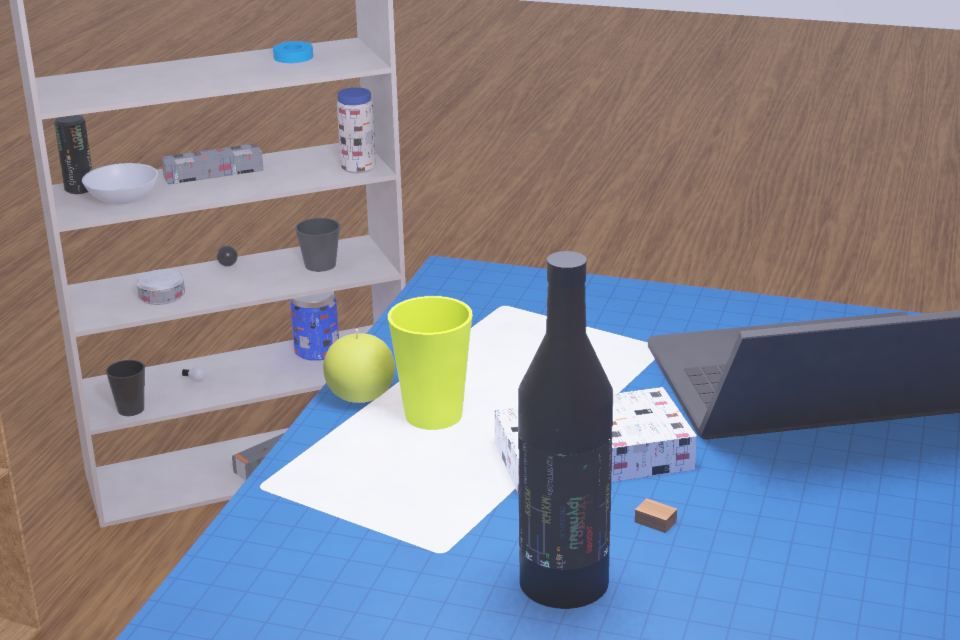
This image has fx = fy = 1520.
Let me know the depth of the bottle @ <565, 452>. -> About 1.2 m.
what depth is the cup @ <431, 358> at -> About 1.5 m.
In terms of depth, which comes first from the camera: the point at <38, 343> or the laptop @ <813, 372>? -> That's the laptop @ <813, 372>.
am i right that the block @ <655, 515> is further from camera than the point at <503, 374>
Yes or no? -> no
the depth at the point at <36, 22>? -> 5.9 m or so.
